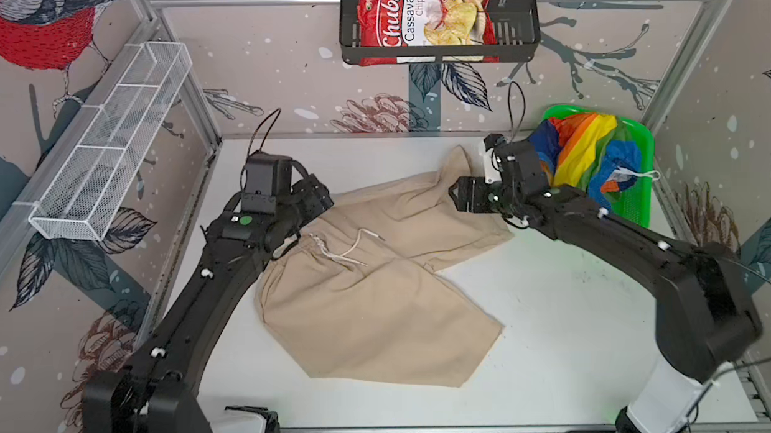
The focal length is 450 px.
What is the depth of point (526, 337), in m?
0.886
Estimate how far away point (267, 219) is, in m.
0.592
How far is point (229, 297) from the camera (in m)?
0.514
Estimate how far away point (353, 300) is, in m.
0.908
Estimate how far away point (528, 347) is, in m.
0.870
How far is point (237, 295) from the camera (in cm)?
53.1
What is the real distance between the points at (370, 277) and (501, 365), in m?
0.300
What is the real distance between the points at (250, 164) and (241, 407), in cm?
36.2
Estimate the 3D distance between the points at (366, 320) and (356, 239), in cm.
16.9
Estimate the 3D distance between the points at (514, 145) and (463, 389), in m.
0.450
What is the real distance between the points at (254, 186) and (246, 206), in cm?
3.2
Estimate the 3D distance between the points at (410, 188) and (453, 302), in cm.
30.3
